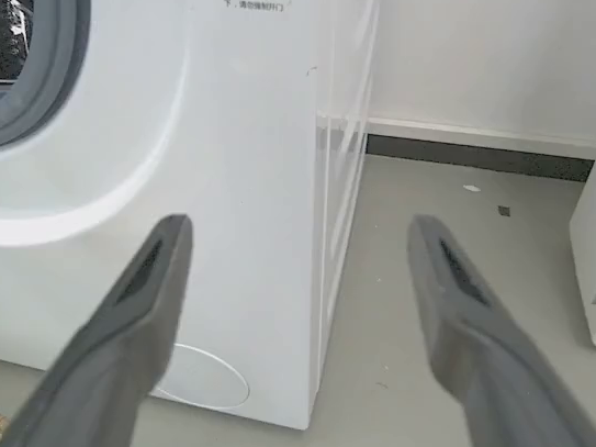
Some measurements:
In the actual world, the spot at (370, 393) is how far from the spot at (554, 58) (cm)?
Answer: 52.2 cm
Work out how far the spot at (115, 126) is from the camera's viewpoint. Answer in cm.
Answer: 35.5 cm
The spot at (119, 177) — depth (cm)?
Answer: 38.1 cm
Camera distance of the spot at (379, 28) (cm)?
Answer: 78.4 cm
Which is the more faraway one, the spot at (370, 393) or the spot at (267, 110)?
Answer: the spot at (370, 393)
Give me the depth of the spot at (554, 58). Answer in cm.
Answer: 74.8 cm
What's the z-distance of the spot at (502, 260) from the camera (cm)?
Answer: 76.5 cm
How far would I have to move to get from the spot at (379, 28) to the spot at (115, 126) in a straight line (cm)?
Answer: 54.0 cm
